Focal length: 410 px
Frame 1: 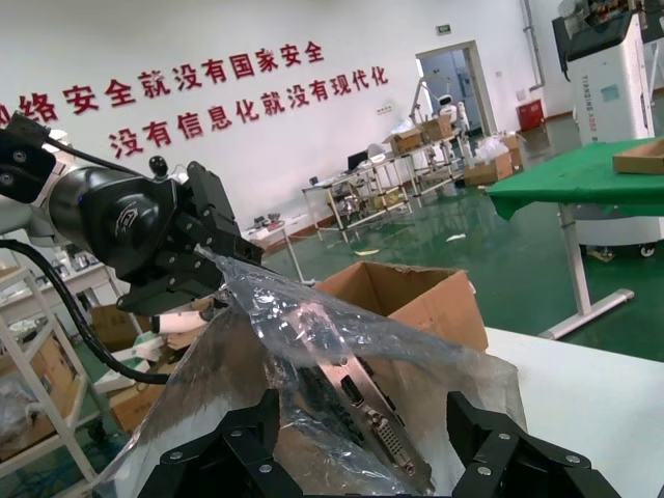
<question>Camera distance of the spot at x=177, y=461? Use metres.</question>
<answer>Roughly 0.11 metres</answer>
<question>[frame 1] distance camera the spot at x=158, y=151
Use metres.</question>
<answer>Roughly 4.64 metres</answer>
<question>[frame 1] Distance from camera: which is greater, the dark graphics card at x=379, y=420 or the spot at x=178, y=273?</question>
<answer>The spot at x=178, y=273</answer>
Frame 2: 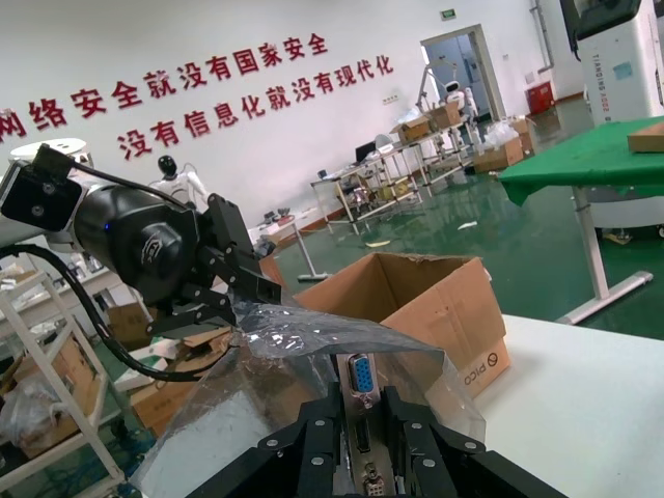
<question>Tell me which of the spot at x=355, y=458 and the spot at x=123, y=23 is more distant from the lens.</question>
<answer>The spot at x=123, y=23</answer>
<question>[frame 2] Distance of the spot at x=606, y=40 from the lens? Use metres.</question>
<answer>Roughly 1.98 metres</answer>
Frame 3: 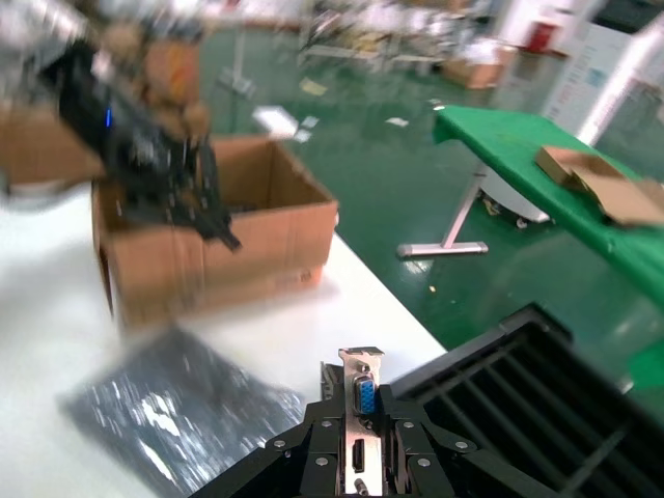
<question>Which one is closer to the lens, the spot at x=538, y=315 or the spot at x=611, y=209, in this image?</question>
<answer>The spot at x=538, y=315</answer>
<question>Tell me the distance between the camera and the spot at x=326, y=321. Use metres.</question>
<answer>Roughly 0.65 metres</answer>
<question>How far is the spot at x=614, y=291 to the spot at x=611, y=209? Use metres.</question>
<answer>Roughly 1.31 metres</answer>
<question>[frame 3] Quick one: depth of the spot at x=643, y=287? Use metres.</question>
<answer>Roughly 0.94 metres</answer>
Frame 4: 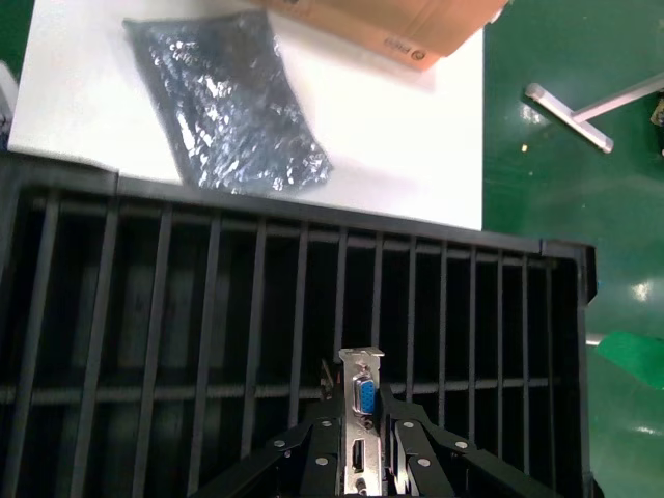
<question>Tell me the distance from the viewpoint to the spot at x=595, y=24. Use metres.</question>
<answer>Roughly 1.93 metres</answer>
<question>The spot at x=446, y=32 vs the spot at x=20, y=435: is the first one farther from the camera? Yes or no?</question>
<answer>Yes</answer>
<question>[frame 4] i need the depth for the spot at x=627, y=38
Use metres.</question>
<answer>Roughly 2.01 metres</answer>
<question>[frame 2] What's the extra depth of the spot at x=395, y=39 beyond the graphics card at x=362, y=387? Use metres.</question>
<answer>Roughly 5.66 metres</answer>
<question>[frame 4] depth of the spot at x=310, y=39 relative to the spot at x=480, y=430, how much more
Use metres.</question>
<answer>Roughly 0.09 metres</answer>
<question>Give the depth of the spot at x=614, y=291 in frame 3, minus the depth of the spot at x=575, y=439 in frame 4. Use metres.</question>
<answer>1.66 metres</answer>
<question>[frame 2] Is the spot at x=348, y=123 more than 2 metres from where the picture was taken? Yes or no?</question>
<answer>Yes</answer>
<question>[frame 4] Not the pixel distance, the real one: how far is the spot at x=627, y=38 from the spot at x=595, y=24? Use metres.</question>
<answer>Roughly 0.23 metres</answer>
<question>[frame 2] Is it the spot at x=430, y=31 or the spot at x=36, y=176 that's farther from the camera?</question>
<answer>The spot at x=430, y=31</answer>
